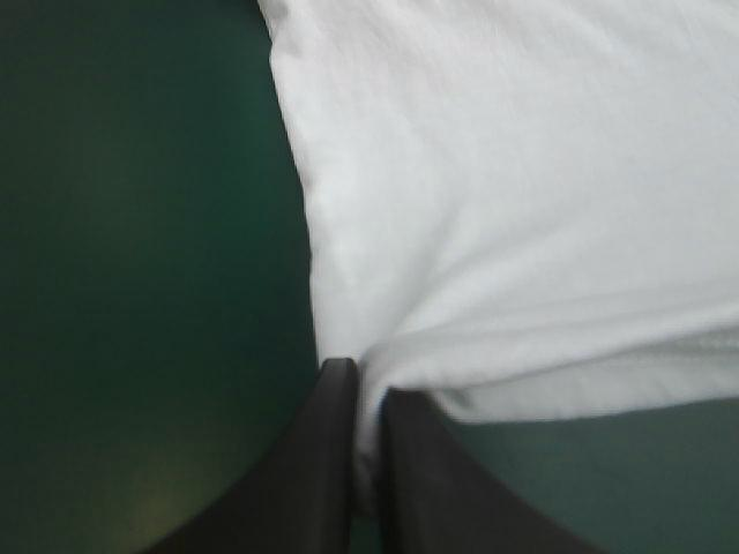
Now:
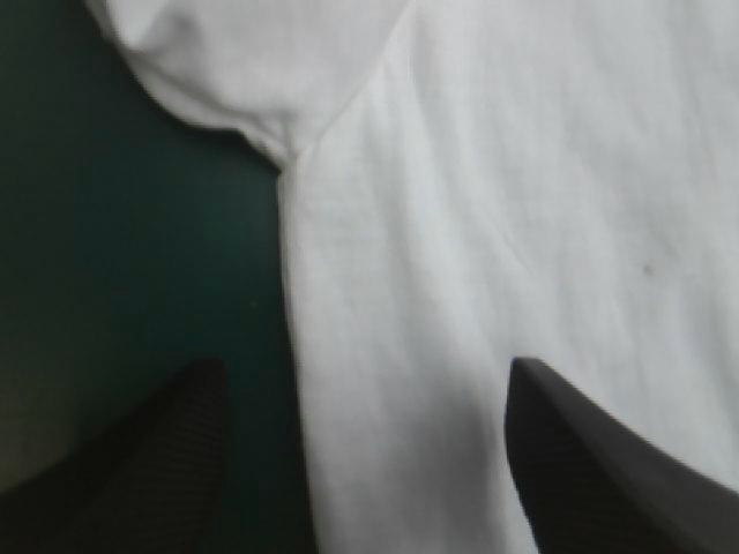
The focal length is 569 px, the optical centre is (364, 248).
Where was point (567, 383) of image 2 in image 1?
on the gripper
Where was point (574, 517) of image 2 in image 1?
on the gripper
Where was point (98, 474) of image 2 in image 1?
on the gripper
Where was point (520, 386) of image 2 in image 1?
on the gripper
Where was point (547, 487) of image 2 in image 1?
on the gripper
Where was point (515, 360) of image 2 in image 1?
on the gripper
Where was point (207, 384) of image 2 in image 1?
on the gripper
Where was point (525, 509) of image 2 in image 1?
on the gripper
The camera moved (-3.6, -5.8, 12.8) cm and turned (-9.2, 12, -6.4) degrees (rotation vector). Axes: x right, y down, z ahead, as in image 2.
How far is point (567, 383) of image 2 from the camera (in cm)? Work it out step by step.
Same point in image 1: it moves with the camera, so can't triangulate
Depth ≈ 10.4 cm
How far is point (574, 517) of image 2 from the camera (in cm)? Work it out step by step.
Same point in image 1: it moves with the camera, so can't triangulate
Depth ≈ 8.7 cm
